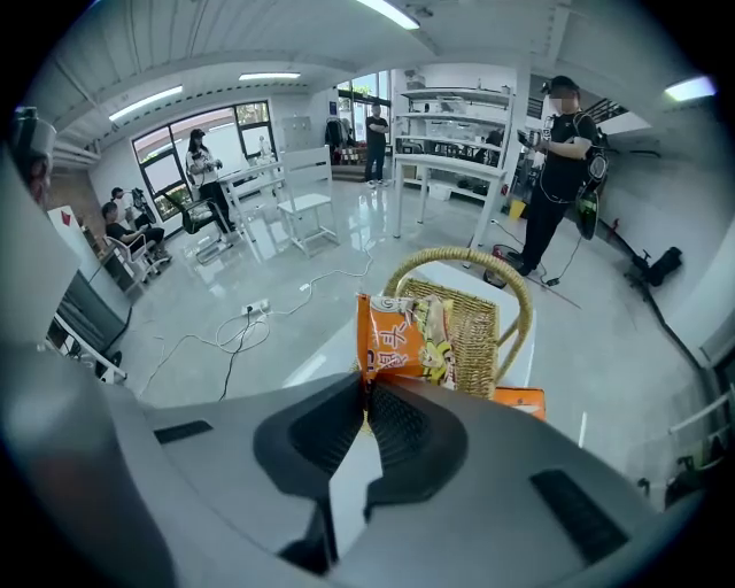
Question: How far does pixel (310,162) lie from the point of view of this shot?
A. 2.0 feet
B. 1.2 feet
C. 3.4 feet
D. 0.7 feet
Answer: C. 3.4 feet

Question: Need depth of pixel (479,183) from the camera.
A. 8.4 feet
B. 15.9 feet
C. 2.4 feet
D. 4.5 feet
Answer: A. 8.4 feet

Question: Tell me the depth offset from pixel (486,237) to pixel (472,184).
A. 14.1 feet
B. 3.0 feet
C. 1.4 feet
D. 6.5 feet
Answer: B. 3.0 feet

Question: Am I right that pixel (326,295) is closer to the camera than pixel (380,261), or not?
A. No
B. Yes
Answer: B. Yes

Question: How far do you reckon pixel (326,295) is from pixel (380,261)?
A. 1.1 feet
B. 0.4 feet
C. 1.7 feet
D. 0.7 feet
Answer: C. 1.7 feet

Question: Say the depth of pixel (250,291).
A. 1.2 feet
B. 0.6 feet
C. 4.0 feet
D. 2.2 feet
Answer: C. 4.0 feet

